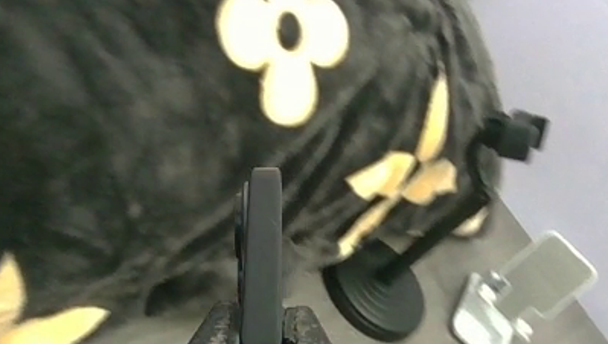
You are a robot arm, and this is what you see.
Q: Seen from the camera, which is farther off, the spot at (x=550, y=245) or the spot at (x=518, y=95)? Tell me briefly.
A: The spot at (x=518, y=95) sits farther back.
Q: Seen from the camera, which is farther off, the spot at (x=163, y=29) or the spot at (x=383, y=178)? Tell me briefly.
A: The spot at (x=383, y=178) sits farther back.
Q: Seen from the camera, which is farther off, the spot at (x=28, y=183) or the spot at (x=374, y=169)? Tell me briefly.
A: The spot at (x=374, y=169) sits farther back.
Q: camera to the spot at (x=287, y=28) distance pls
Report lengths in cm. Tell me briefly.
A: Approximately 40.4 cm.
Q: Calculate the distance from the spot at (x=518, y=95) to the spot at (x=550, y=245). Report lengths in cm. Tell me briefly.
A: Just about 33.1 cm.
